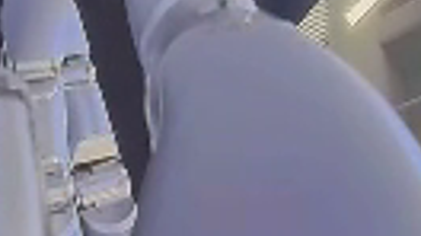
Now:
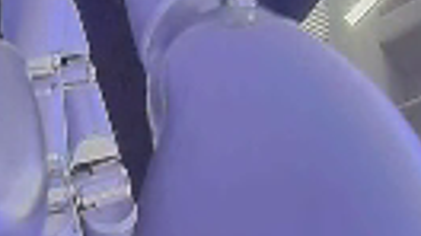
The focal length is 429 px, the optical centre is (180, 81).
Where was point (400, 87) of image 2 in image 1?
[400, 87]
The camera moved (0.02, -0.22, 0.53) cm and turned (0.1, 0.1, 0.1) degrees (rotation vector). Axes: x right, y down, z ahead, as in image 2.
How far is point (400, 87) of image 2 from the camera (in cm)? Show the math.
Same point in image 1: (400, 87)
Lens distortion: too large to triangulate
Depth ≈ 282.6 cm
